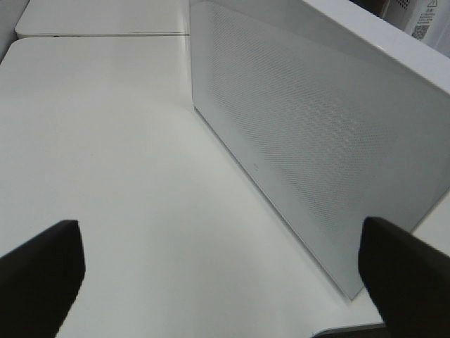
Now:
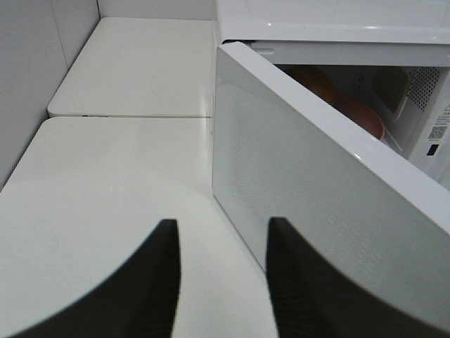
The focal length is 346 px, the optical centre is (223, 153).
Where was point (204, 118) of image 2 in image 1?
[183, 35]
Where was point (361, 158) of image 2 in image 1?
[334, 17]
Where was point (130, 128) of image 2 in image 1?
[105, 46]
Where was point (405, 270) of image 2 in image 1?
[374, 126]
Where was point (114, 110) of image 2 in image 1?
[86, 29]
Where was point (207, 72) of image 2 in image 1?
out of view
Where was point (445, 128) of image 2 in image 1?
[427, 27]
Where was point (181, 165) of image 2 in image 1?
[160, 81]
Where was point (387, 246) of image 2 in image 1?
[358, 106]
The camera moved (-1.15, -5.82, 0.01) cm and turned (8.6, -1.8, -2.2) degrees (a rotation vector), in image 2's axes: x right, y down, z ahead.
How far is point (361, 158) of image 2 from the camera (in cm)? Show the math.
Match in image 1: (334, 17)
Lens distortion: small
Corrected for the turn = (334, 17) rotated by (-8.6, 1.8, 2.2) degrees = (345, 77)
Parallax in y = 77 - 158 = -81 px
Pixels from centre = 77 - 153 = -76 px
Depth = (focal length * move down - pixels from centre * move ahead) / parallax = (346 * (-5.82) - (-76) * 0.01) / (-81) = (-2013.72 - (-0.76)) / (-81) = -2012.96 / (-81) = 24.9 cm
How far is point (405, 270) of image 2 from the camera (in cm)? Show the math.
Match in image 1: (374, 126)
Lens distortion: small
Corrected for the turn = (374, 126) rotated by (-8.6, 1.8, 2.2) degrees = (387, 184)
Parallax in y = 184 - 270 = -86 px
Pixels from centre = 184 - 153 = 31 px
Depth = (focal length * move down - pixels from centre * move ahead) / parallax = (346 * (-5.82) - 31 * 0.01) / (-86) = (-2013.72 - 0.31) / (-86) = -2014.03 / (-86) = 23.4 cm
